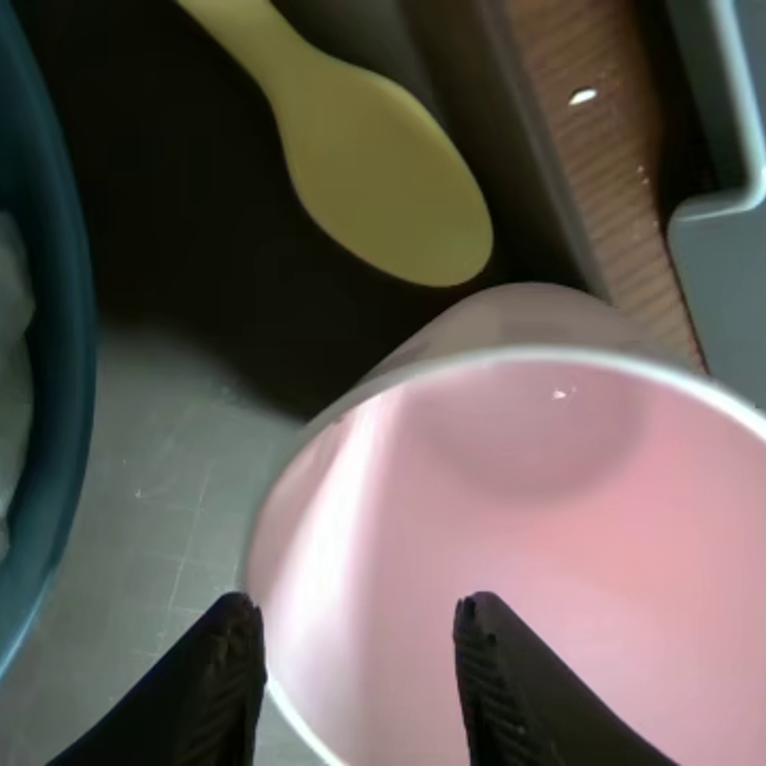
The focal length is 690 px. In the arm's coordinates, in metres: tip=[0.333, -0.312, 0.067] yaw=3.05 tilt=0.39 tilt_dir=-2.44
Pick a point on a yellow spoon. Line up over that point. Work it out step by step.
Yellow spoon: pixel (386, 188)
Where the gripper would land: (323, 588)
Error right in the picture ≈ 0.025 m
Error up in the picture ≈ 0.065 m
Picture right, in the arm's axes = (cos(yaw), sin(yaw)) = (cos(3.05), sin(3.05)) = (-0.996, 0.091)
Picture up, in the arm's axes = (-sin(yaw), cos(yaw)) = (-0.091, -0.996)
Move = error right × picture right + error up × picture up = 0.025 × (-0.996, 0.091) + 0.065 × (-0.091, -0.996) = (-0.031, -0.062) m
Target = tip + move = (0.333, -0.312) + (-0.031, -0.062) = (0.302, -0.374) m
Length of the move = √((-0.031)² + (-0.062)²) = 0.069 m
Already lined up (within 0.02 m)? 0.069 ≥ 0.02, so no
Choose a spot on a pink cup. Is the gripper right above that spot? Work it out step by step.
Pink cup: pixel (533, 469)
Where the gripper would land: (323, 588)
Error right in the picture ≈ 0.052 m
Error up in the picture ≈ 0.007 m
Picture right, in the arm's axes = (cos(yaw), sin(yaw)) = (cos(3.05), sin(3.05)) = (-0.996, 0.091)
Picture up, in the arm's axes = (-sin(yaw), cos(yaw)) = (-0.091, -0.996)
Move = error right × picture right + error up × picture up = 0.052 × (-0.996, 0.091) + 0.007 × (-0.091, -0.996) = (-0.052, -0.002) m
Target = tip + move = (0.333, -0.312) + (-0.052, -0.002) = (0.281, -0.314) m
Length of the move = √((-0.052)² + (-0.002)²) = 0.052 m
Lined up (within 0.02 m)? 0.052 ≥ 0.02, so no
